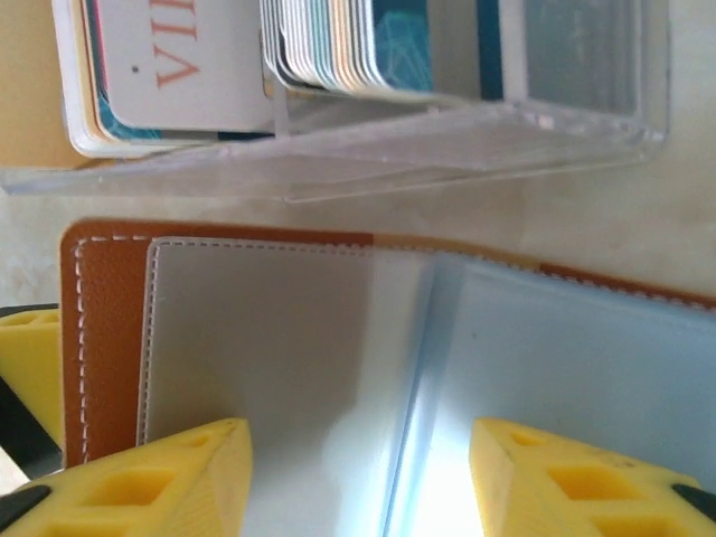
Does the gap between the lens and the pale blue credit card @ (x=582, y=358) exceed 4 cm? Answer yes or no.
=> yes
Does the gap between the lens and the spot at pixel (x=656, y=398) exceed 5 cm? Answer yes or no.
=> yes
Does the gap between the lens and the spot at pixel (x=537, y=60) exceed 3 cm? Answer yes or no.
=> yes
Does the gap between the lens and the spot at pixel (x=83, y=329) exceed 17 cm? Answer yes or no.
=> no
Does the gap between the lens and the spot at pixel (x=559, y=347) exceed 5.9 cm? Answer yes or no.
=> yes
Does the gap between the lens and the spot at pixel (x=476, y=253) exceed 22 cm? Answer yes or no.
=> no
